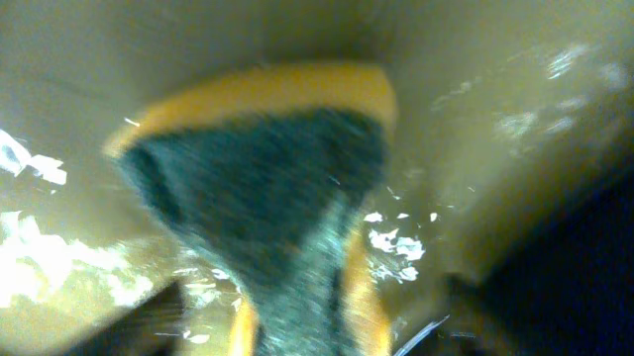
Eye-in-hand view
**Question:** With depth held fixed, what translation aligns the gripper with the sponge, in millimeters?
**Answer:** 13 mm to the left / 47 mm up.

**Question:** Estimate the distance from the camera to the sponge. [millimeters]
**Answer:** 66 mm.

